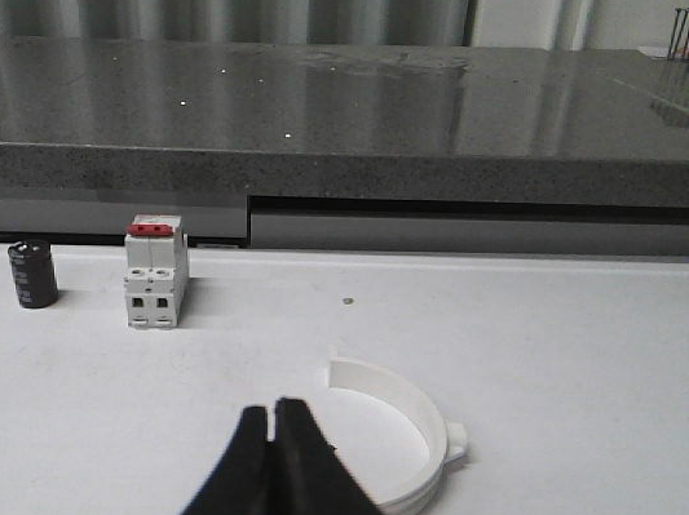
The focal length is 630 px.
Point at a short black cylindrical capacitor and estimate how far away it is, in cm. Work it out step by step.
Location: (32, 267)
Endpoints: (27, 240), (39, 307)
Apparent size = √((39 − 27)² + (307 − 240)²) = 68 px
True size ≈ 5.2 cm
Depth = focal length × true size / apparent size = 630 × 5.2 / 68 = 48.2 cm
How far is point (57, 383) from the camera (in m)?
0.41
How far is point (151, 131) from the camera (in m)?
0.58
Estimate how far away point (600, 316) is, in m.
0.49
